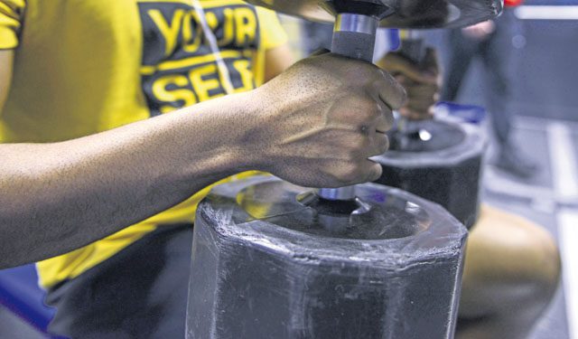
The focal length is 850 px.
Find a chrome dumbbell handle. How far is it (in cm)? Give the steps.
Location: (359, 49)
Endpoints: (338, 199), (358, 14)
Span in the image = sqrt((358 - 338)**2 + (199 - 14)**2) = 186 px
Actual span ~ 13.0 cm
Depth = focal length * actual span / span in the image = 850 * 13.0 / 186 = 59.4 cm
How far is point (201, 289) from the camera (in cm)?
58.8
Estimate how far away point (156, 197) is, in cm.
60.0
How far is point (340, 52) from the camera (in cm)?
59.9
